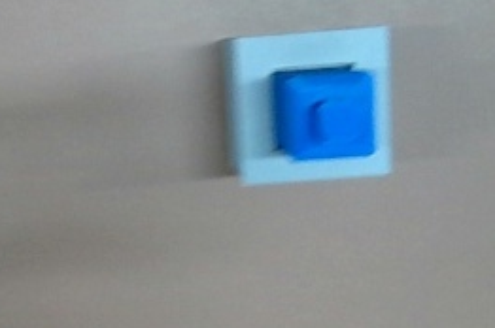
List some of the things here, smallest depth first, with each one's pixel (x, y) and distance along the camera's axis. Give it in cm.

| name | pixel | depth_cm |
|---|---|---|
| blue plastic block | [320, 114] | 38.0 |
| light blue square block | [250, 63] | 44.0 |

